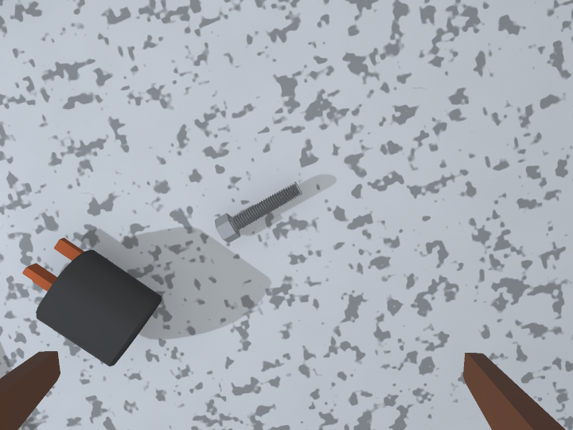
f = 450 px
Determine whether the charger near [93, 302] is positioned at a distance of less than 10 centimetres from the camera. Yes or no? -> no
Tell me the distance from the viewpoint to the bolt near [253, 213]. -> 22.8 centimetres
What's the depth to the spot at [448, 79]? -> 22.6 centimetres
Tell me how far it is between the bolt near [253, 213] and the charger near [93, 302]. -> 8.7 centimetres
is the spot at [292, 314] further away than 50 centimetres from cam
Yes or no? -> no
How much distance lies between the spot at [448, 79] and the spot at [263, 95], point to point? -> 9.4 centimetres
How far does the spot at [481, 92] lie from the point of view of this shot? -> 22.7 centimetres
